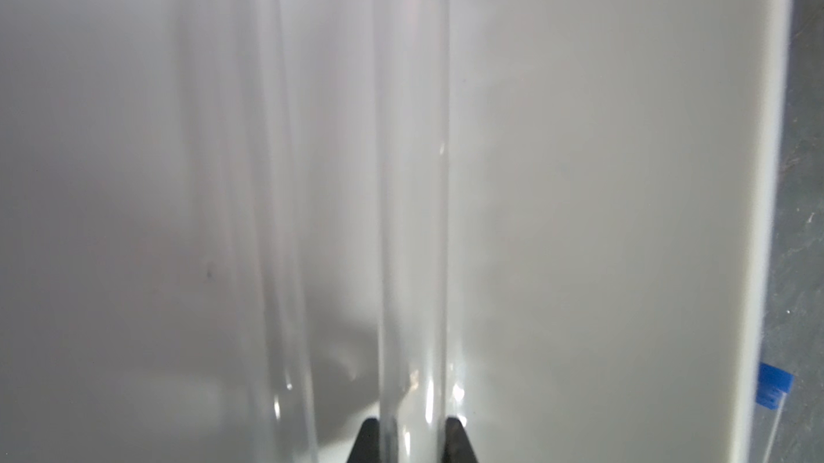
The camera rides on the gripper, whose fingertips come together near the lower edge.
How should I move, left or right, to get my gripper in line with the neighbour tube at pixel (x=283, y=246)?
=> left
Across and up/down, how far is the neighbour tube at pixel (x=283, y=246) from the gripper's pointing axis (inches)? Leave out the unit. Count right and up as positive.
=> [-1.1, 1.7]
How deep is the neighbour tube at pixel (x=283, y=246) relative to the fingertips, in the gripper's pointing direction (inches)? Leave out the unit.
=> 0.5
